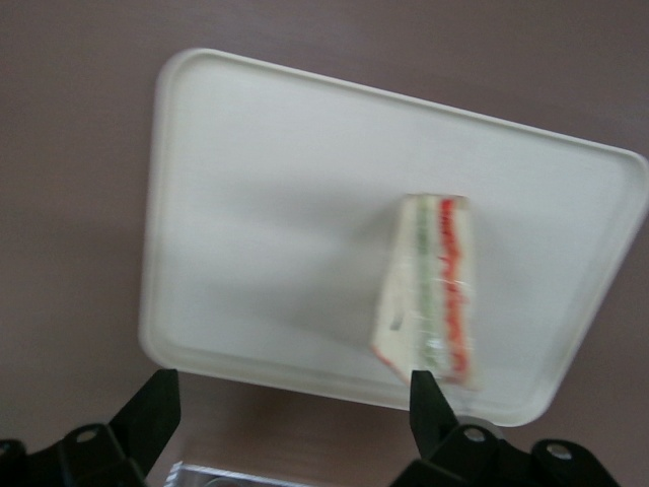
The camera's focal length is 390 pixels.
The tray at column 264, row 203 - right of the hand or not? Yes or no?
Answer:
No
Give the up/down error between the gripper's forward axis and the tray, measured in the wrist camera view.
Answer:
Up 6.3 centimetres
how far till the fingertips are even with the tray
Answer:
16.1 centimetres
